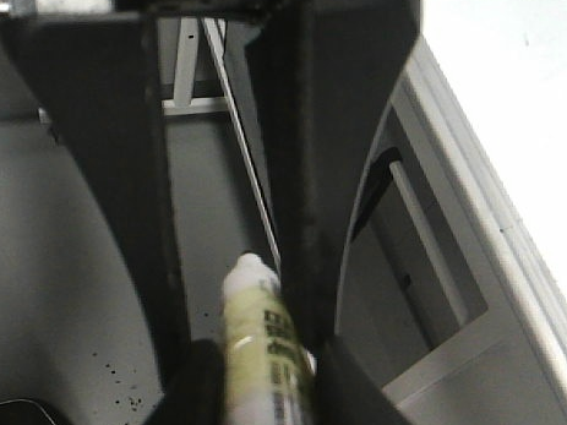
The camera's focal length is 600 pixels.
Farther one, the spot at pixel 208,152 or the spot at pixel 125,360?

The spot at pixel 208,152

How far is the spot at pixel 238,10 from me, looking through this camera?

~10.9 centimeters

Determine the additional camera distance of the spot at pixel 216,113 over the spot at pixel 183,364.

~122.9 centimeters

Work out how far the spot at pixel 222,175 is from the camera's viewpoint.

~129.7 centimeters

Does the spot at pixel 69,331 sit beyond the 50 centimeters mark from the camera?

Yes

